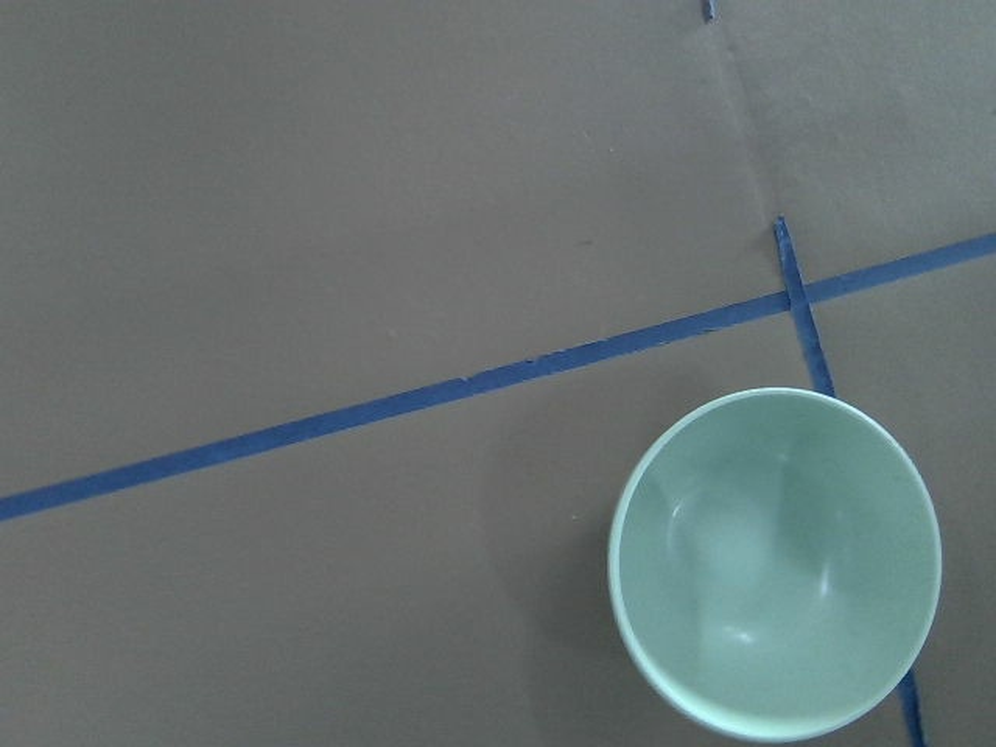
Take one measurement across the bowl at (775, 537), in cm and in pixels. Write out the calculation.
True size ≈ 13.8 cm
Opposite edges: (609, 564), (940, 564)
Size in the image = 940 − 609 = 331 px
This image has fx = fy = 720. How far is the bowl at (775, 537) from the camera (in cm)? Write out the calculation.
Distance = focal length × true size ÷ size in the image = 720 × 13.8 ÷ 331 = 30.0 cm
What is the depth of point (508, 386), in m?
0.34
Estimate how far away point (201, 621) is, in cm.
31.5
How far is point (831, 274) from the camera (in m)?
0.35
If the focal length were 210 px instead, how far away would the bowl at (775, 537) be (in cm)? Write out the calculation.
Distance = focal length × true size ÷ size in the image = 210 × 13.8 ÷ 331 = 8.8 cm
